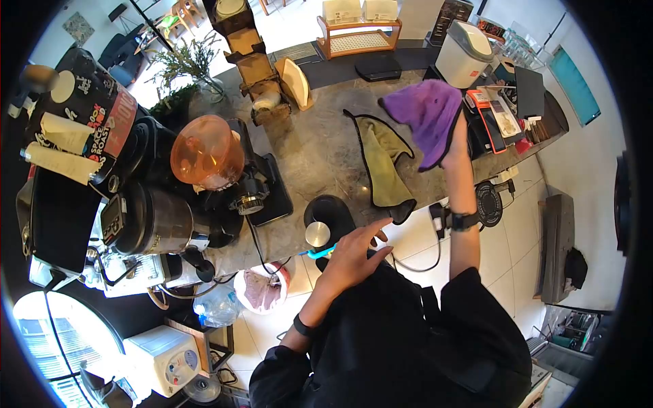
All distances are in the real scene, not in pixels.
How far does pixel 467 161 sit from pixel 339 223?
367 millimetres

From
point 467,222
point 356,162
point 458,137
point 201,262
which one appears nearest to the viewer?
point 458,137

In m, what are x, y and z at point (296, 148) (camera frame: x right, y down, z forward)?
(-0.050, -0.171, 0.624)

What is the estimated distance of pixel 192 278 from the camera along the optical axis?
59.5 centimetres

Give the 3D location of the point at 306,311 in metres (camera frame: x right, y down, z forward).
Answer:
(-0.013, 0.197, 0.347)

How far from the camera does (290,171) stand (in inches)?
24.16

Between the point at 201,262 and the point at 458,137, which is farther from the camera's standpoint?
the point at 201,262

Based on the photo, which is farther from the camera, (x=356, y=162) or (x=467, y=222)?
(x=356, y=162)

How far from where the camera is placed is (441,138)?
0.971ft

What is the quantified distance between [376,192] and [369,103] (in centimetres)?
31.6

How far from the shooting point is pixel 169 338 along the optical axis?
33.50 inches

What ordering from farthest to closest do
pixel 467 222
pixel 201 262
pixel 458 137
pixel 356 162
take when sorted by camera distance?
pixel 356 162 > pixel 201 262 > pixel 467 222 > pixel 458 137

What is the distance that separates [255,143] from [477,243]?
2.183ft

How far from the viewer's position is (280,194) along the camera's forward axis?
0.58m

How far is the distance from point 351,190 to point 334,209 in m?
0.07

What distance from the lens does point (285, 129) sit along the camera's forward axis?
0.64m

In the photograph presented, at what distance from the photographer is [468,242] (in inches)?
12.02

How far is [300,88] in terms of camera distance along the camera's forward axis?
1.977ft

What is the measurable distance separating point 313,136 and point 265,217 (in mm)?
287

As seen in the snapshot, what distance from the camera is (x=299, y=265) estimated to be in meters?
1.51

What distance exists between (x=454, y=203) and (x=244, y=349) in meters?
1.95

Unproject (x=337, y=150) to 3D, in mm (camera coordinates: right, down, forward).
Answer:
(71, -162, 608)
